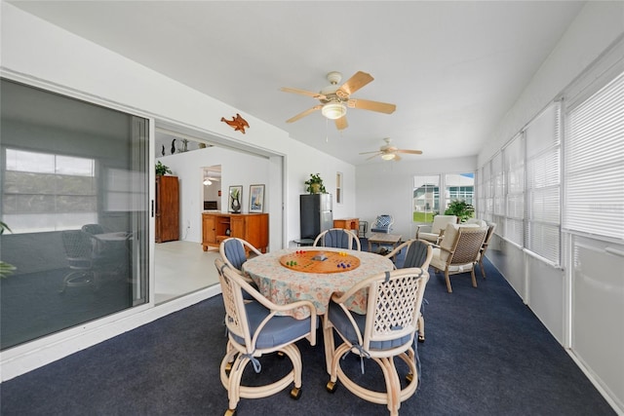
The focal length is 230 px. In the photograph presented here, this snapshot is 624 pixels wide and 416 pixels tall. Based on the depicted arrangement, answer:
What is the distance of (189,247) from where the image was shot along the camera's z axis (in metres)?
5.96

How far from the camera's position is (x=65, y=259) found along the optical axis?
1.89 m

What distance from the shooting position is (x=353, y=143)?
525 cm

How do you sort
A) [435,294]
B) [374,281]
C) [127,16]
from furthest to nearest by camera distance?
[435,294]
[127,16]
[374,281]

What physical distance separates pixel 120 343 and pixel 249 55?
2884mm

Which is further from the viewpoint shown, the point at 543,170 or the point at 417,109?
the point at 417,109

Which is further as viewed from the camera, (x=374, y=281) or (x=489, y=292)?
(x=489, y=292)

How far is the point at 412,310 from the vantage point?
54.2 inches

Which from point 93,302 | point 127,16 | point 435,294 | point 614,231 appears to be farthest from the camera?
point 435,294

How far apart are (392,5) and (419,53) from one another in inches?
26.5

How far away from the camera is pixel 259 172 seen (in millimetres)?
5617

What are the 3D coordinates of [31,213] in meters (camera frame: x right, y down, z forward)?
(-2.16, 0.05, 1.74)

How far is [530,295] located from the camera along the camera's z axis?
264 cm

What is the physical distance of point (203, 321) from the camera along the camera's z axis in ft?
7.86

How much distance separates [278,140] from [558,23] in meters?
3.52

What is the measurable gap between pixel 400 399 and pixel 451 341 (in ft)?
3.50

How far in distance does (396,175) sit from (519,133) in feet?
15.2

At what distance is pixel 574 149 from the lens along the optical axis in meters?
1.88

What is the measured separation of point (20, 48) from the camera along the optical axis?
163cm

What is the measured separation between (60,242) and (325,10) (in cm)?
278

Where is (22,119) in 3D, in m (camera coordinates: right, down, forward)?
(-2.18, -0.67, 1.71)

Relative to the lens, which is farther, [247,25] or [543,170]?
[543,170]

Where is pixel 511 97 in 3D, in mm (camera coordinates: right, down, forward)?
(2657, -1468, 3010)
